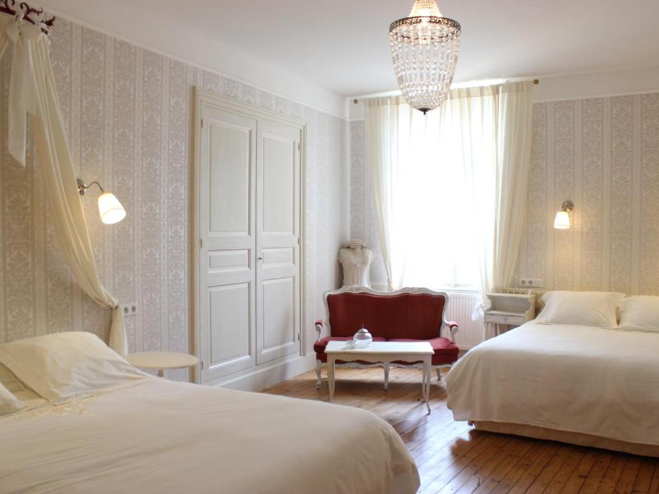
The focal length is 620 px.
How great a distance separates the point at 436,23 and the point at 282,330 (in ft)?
12.4

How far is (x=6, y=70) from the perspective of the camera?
11.4 ft

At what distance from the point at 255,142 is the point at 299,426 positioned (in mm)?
3356

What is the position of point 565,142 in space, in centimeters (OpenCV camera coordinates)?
(226, -101, 589)

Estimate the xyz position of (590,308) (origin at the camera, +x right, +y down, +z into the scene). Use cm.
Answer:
(223, 53, 524)

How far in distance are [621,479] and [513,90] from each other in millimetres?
3811

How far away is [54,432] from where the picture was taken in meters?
2.61

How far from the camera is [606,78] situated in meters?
5.71

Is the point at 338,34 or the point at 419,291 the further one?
the point at 419,291

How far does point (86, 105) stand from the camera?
13.0 feet

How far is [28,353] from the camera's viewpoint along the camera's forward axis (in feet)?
10.7

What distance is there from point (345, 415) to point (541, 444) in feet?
6.46

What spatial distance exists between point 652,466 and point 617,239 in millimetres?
2517

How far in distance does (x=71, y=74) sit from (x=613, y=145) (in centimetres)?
461

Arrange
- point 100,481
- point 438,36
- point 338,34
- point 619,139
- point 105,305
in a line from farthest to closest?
point 619,139
point 338,34
point 105,305
point 438,36
point 100,481

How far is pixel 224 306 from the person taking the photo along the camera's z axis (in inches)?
203

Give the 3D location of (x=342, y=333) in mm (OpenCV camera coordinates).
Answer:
(127, 836, 6014)

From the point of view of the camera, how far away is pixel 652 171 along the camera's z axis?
5.54 metres

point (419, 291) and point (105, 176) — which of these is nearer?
point (105, 176)

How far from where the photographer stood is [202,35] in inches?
192

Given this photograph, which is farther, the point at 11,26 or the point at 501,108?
the point at 501,108

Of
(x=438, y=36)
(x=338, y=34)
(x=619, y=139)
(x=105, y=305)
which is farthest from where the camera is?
(x=619, y=139)

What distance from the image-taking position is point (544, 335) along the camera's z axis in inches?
187
